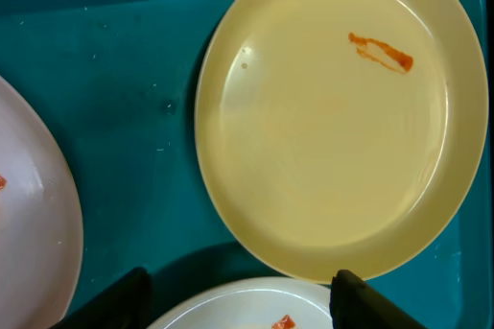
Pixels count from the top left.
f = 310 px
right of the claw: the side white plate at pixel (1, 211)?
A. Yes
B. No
B. No
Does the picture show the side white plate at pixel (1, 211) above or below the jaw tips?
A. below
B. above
B. above
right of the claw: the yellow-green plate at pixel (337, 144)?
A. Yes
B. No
A. Yes
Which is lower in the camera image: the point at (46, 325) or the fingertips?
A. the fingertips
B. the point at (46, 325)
B. the point at (46, 325)
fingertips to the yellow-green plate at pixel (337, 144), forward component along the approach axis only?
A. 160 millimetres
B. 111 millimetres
B. 111 millimetres
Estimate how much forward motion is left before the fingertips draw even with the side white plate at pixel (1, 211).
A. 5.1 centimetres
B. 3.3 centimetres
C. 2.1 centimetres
A. 5.1 centimetres
